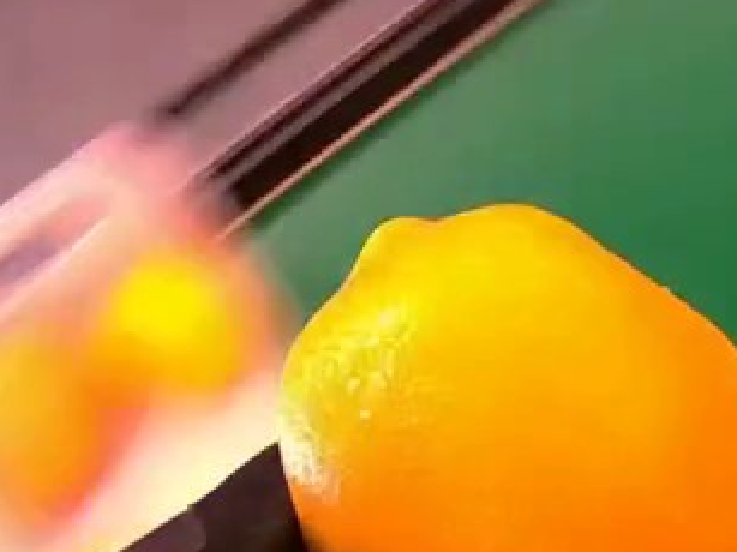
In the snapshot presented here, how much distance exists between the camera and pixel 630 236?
29.2 centimetres

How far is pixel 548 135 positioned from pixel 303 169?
0.366ft

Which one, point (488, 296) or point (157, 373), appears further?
point (157, 373)

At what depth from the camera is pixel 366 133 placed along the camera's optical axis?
1.175 ft

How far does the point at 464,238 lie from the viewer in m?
0.081

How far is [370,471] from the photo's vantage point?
0.235 ft

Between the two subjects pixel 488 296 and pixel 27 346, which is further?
pixel 27 346

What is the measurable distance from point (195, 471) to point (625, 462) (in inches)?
8.56

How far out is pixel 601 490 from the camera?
0.064 metres

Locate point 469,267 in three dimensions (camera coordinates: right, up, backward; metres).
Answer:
(0.010, 0.001, -0.077)

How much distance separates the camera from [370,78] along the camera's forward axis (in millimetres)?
368

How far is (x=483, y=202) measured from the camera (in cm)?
32.0

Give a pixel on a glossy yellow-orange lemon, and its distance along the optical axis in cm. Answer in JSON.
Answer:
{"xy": [550, 474], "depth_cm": 6.6}

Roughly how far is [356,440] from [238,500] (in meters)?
0.015

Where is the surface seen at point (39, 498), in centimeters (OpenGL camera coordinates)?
(-11.2, -7.7, -28.0)

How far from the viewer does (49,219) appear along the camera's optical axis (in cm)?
32.0

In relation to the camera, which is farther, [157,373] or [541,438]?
[157,373]

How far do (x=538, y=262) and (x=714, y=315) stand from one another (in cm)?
22.0
